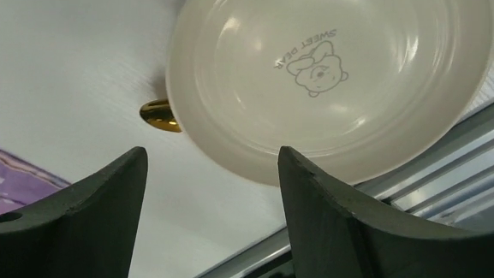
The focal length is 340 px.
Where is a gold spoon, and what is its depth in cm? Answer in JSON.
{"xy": [156, 112], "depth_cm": 23.3}
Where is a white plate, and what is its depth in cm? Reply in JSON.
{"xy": [333, 39], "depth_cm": 21.7}
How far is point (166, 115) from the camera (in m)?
0.235
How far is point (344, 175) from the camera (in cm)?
26.6
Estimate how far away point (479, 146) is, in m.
0.275
